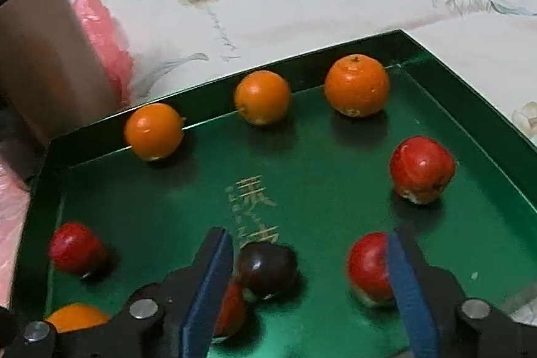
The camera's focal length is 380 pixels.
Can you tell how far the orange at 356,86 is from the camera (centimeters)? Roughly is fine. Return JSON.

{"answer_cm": 25}

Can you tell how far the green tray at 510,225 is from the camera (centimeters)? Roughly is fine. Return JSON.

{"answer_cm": 18}

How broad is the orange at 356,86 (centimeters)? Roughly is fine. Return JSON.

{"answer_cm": 4}

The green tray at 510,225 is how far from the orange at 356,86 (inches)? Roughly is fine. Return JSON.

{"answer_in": 5}

